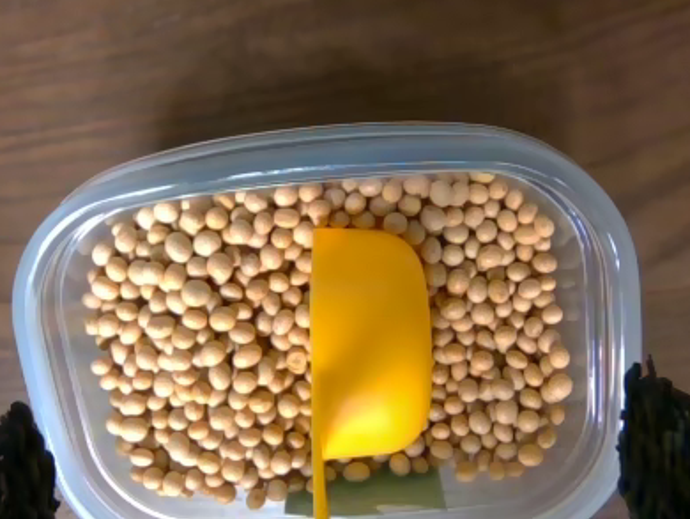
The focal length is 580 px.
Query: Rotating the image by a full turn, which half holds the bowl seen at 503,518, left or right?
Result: right
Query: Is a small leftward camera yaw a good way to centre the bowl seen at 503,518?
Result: no
